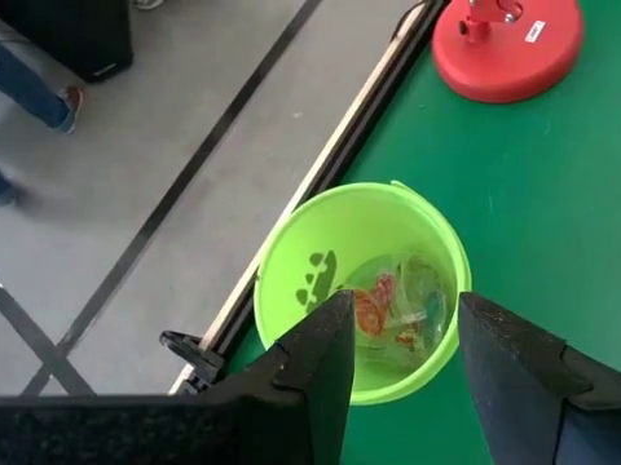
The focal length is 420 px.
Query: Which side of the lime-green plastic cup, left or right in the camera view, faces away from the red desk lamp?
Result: left
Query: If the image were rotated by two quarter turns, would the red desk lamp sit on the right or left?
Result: left
